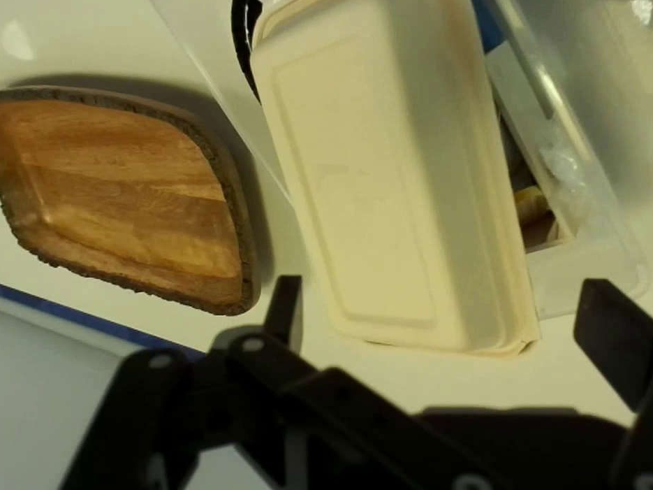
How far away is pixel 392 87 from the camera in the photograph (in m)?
0.251

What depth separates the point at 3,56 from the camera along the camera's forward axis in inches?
26.94

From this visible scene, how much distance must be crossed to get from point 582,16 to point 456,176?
0.152m

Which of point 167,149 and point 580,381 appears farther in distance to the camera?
point 167,149

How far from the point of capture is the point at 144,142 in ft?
1.954

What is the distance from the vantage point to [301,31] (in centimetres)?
28.1

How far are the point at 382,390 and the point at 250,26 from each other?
0.443m

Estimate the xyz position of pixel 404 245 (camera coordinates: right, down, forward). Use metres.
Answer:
(0.044, 0.000, 0.285)

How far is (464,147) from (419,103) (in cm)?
3.2

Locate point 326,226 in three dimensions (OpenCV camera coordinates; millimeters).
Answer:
(0, -11, 321)

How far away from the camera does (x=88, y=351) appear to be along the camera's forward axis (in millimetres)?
1055

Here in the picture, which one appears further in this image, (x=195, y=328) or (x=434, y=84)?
(x=195, y=328)

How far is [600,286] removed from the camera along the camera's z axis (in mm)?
147

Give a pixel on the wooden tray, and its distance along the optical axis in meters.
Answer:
(137,195), 0.658 meters

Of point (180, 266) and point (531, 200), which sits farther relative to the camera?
point (180, 266)

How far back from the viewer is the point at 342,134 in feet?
0.933

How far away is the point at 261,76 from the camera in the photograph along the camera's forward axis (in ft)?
1.022

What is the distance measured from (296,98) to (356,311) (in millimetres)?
138
